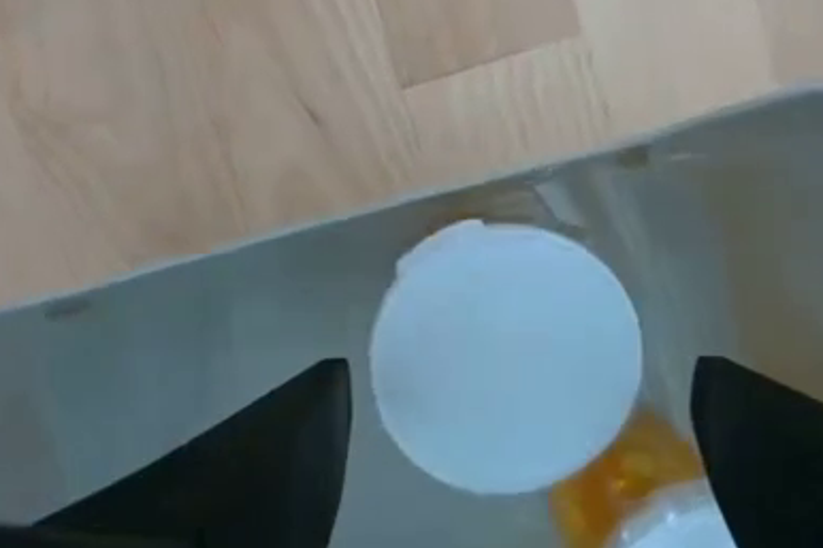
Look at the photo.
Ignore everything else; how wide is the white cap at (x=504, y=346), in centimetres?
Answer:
4.3
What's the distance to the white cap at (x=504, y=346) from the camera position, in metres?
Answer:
0.111
